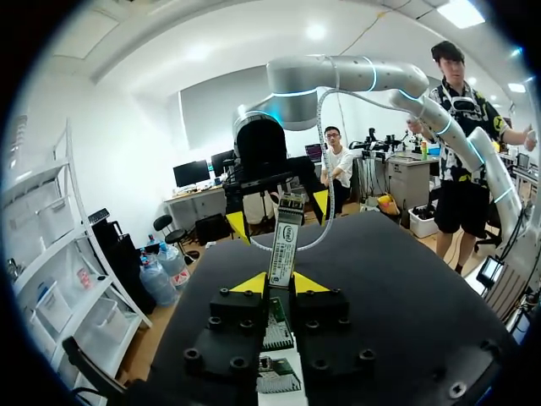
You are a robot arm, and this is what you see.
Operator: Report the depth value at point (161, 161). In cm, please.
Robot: 234
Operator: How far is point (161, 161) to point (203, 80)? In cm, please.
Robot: 154
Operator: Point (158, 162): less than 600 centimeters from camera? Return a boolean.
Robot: true
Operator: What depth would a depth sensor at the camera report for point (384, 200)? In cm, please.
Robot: 151
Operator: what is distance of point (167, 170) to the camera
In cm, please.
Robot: 249
